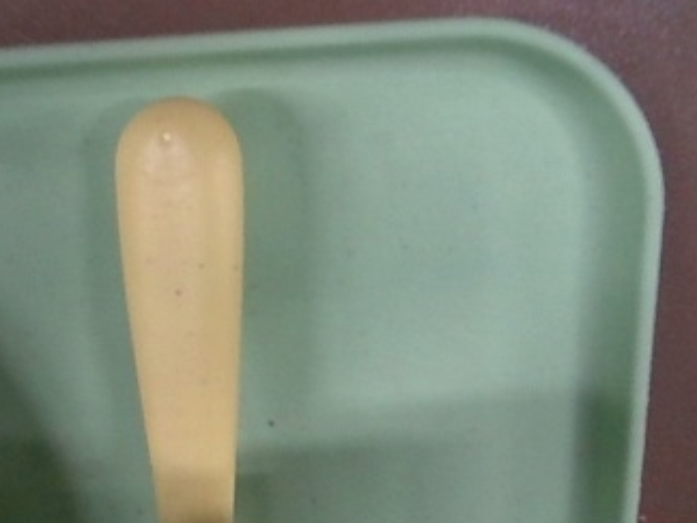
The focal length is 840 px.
How much farther than the pale-yellow fork at <179, 319> is pixel <403, 85> from the camera? 2.5 cm.
Pixel <553, 117> is how far from the camera? 15.7 cm.
How far back from the lens is pixel <373, 287>? 16.4 cm.
In this picture, how far from the camera is pixel <207, 397>? 13.4 cm.
what is distance of pixel <403, 304> to the camera 16.6 cm.
How far do you reckon the pale-yellow fork at <179, 319> is from pixel <491, 519>? 8.9 cm.
Tell me how far into the scene pixel <20, 160> sits, measured from the camera. 15.4 cm.
